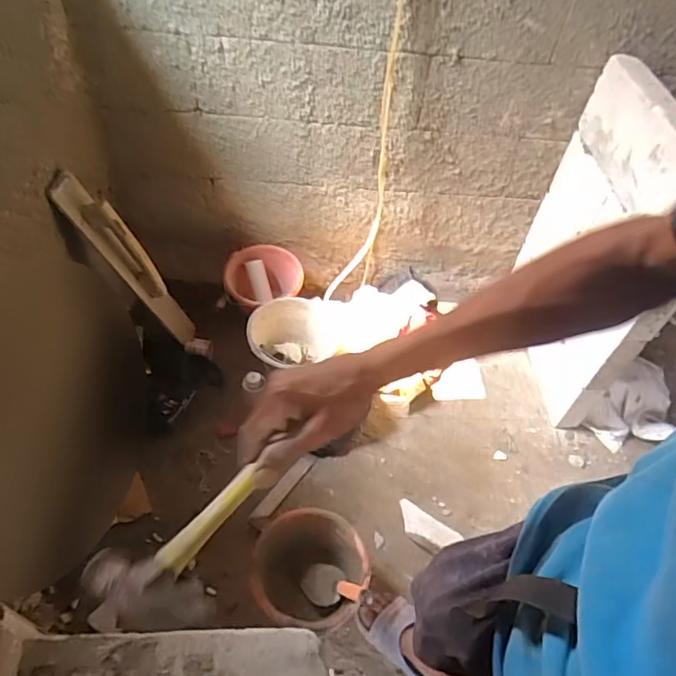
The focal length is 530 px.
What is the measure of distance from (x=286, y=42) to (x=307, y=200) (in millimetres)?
476

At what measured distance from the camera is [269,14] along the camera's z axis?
1.338m

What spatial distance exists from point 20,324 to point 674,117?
5.044 feet

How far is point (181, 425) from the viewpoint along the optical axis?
1.494 m

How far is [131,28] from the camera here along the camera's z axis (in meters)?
1.363

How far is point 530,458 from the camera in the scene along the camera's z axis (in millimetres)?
1549

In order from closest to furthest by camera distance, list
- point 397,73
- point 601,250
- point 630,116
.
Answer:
1. point 601,250
2. point 630,116
3. point 397,73

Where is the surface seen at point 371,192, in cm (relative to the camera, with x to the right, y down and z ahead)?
(10.8, -47.1, 171.5)

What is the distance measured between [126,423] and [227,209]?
29.64 inches

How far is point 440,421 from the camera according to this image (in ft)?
5.253

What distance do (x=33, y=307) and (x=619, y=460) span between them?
1.644m

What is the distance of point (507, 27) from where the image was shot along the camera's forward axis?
1.347 metres

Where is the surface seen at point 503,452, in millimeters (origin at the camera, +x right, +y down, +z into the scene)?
(484, 337, 1556)

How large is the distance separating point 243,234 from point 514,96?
0.936 m

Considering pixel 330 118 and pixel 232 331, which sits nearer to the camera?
pixel 330 118

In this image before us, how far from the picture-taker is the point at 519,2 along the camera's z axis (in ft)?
4.283

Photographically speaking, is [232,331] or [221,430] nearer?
[221,430]

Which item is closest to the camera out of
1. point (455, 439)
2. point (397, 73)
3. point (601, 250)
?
point (601, 250)

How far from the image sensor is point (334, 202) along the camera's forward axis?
5.703 feet

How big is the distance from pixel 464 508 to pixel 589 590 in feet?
3.840

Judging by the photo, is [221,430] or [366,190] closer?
[221,430]

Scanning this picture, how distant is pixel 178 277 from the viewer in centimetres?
186.4

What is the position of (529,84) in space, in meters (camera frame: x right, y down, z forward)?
(0.519, -0.687, 1.439)
